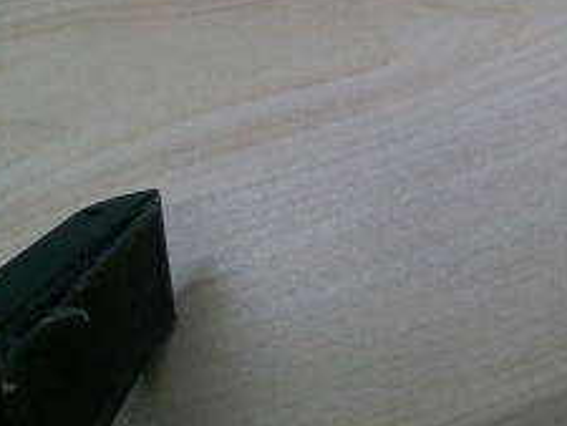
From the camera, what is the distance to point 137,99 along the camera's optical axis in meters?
0.122

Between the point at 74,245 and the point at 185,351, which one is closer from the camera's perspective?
the point at 74,245

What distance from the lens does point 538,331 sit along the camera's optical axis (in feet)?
0.294

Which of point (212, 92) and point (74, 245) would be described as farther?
point (212, 92)

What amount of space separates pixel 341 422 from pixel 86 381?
4.0 cm

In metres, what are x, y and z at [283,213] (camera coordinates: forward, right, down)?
(0.106, 0.000, 0.000)

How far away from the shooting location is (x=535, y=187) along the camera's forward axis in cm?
9.9

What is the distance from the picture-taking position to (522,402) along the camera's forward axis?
8.6 cm

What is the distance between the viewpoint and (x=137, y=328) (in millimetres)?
83

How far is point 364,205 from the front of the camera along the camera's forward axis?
4.09 inches

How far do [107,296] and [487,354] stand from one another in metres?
0.060

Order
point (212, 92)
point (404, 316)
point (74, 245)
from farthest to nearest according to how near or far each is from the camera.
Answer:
1. point (212, 92)
2. point (404, 316)
3. point (74, 245)

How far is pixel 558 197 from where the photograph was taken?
0.321ft

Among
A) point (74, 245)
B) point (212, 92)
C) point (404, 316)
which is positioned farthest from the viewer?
point (212, 92)

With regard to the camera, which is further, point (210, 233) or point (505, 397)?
point (210, 233)

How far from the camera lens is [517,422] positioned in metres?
0.085

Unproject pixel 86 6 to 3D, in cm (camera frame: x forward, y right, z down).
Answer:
(13.5, -4.5, -4.9)

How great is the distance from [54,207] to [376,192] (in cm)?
6.3

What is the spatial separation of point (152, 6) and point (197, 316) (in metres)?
0.075

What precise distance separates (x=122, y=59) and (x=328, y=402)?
0.086 m

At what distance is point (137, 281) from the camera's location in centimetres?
8.2

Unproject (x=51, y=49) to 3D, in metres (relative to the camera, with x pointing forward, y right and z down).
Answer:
(0.131, -0.051, -0.037)

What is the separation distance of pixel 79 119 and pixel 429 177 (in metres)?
0.074
